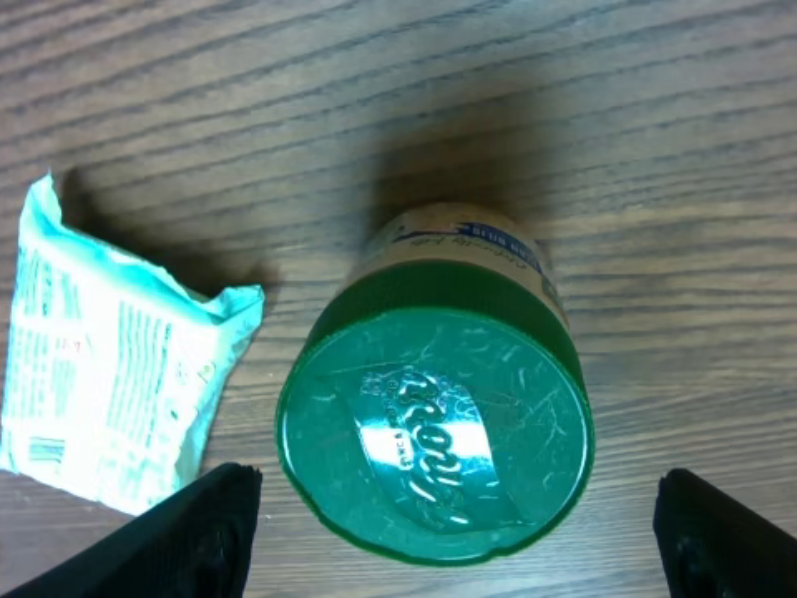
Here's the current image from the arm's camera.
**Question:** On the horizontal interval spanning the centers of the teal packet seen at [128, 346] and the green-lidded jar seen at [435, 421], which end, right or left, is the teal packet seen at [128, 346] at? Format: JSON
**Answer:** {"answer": "left"}

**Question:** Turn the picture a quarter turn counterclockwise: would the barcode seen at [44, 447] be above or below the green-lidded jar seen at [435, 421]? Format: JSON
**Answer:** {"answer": "below"}

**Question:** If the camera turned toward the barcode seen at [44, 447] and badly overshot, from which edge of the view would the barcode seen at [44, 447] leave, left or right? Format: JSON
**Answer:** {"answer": "right"}

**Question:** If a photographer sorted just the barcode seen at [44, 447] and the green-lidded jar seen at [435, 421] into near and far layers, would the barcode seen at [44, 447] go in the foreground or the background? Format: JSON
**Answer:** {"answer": "the background"}

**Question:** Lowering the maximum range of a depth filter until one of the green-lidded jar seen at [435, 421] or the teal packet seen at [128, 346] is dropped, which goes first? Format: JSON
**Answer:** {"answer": "the teal packet"}

